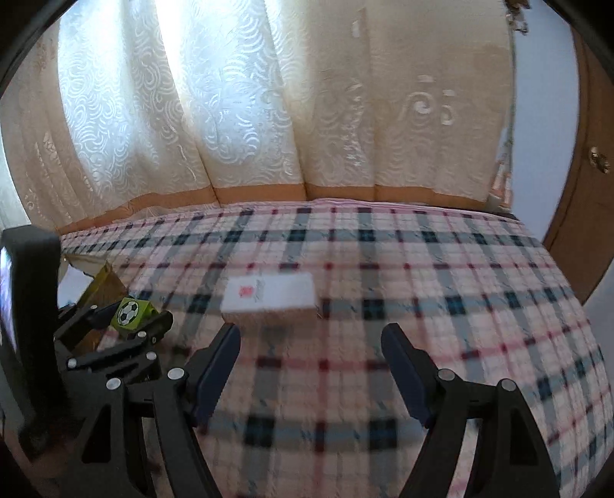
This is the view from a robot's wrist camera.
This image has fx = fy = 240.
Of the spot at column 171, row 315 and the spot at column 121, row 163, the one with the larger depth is the spot at column 121, row 163.
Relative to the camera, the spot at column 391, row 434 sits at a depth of 122 millimetres.
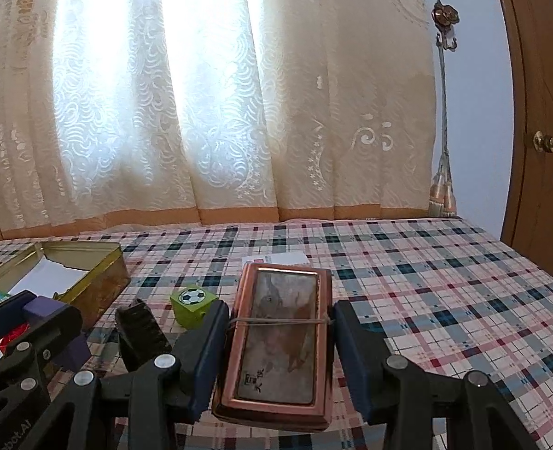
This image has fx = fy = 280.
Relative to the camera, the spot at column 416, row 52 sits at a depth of 398 millimetres.
